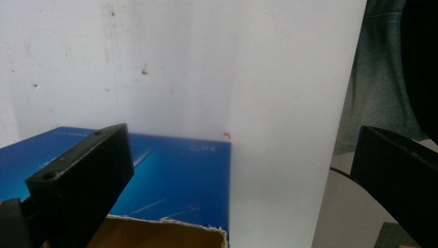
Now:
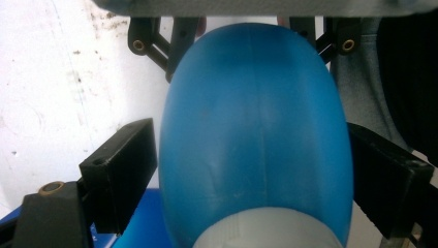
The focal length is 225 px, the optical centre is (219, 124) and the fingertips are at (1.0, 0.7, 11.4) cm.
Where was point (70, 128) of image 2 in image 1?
[96, 64]
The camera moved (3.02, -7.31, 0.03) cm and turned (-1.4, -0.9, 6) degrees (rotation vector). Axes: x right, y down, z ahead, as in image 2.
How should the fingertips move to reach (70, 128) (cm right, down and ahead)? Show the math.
In image 1: (96, 64)
Lens distortion: small
With the camera's turn undone = (96, 64) rotated by (1.4, 0.9, -6) degrees = (94, 72)
Shift in y = 72 - 128 = -56 px
Pixels from centre = 72 - 124 = -52 px
Depth = (focal length * move down - pixels from centre * move ahead) / shift = (225 * (-7.31) - (-52) * 0.03) / (-56) = (-1644.75 - (-1.56)) / (-56) = -1643.19 / (-56) = 29.3 cm
Right of the camera = (x - centre x) * depth / focal length = (70 - 219) * 29.3 / 225 = -19.4 cm
Down from the camera = (y - centre y) * depth / focal length = (128 - 124) * 29.3 / 225 = 0.5 cm
From the fingertips = (right, down, depth) - fingertips = (-19.4, 0.5, 29.3) - (1.0, 0.7, 11.4) = (-20.4, -0.2, 17.9) cm
Would the fingertips close on that exact spot? no
